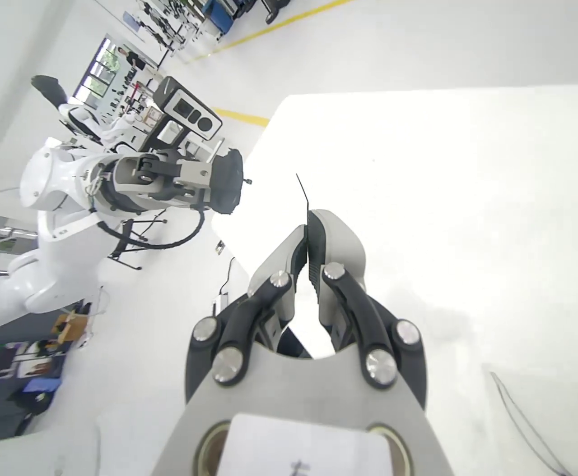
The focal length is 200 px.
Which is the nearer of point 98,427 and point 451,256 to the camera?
point 451,256

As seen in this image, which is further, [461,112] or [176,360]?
[176,360]

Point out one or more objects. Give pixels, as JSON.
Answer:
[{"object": "thin black zip tie", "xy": [302, 189]}]

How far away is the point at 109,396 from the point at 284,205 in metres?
3.276

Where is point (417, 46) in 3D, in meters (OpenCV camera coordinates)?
(0.757, -1.201, 1.370)

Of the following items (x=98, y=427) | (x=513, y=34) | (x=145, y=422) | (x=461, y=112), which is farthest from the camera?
(x=98, y=427)

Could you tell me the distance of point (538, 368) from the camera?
0.229 m

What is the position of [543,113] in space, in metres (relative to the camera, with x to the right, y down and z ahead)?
(0.360, -0.165, 0.304)

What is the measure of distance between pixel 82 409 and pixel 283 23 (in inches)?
229.33

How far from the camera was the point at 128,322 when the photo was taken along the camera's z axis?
2534 mm

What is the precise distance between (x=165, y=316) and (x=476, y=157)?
266.4 centimetres

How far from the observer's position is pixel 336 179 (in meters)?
0.498

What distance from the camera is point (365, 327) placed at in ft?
0.220

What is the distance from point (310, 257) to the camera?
11.3cm

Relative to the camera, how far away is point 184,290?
2033mm

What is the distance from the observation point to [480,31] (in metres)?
1.141

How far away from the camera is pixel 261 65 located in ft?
9.531

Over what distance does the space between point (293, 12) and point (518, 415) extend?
4.120 m
